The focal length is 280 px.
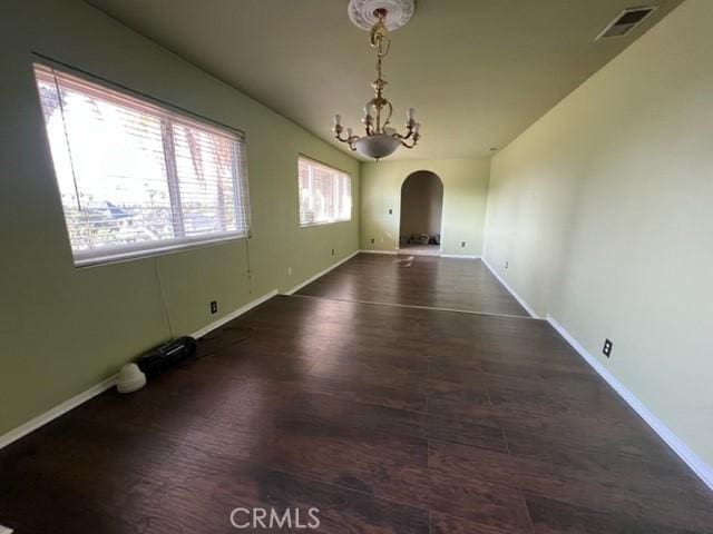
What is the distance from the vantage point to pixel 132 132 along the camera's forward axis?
2.06 m

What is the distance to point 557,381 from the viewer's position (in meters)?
2.09

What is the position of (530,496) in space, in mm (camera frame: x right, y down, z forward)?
(777, 1025, 1259)

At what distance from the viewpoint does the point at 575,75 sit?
8.19ft

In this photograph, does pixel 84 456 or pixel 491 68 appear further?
pixel 491 68

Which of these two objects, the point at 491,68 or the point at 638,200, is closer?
the point at 638,200

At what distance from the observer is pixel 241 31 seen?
1.95 m

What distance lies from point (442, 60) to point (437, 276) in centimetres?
369

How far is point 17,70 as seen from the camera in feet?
4.82

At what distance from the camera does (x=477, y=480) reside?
4.39 ft

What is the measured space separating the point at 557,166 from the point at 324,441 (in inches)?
139

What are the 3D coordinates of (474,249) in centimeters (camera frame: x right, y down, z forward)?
(304, -45, 732)

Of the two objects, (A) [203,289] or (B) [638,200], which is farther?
(A) [203,289]

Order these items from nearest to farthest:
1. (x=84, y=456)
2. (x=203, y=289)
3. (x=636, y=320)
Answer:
(x=84, y=456) < (x=636, y=320) < (x=203, y=289)

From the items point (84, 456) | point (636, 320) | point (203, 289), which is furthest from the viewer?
point (203, 289)

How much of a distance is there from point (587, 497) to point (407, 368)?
1.19m

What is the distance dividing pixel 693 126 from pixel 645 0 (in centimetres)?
77

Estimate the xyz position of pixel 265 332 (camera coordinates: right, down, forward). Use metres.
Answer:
(-0.92, 0.66, 2.85)

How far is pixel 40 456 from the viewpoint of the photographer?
143 cm

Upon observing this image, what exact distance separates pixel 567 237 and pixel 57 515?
3.91m

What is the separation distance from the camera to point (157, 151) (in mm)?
2256

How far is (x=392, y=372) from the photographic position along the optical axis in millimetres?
2197

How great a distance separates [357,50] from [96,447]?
3020 millimetres
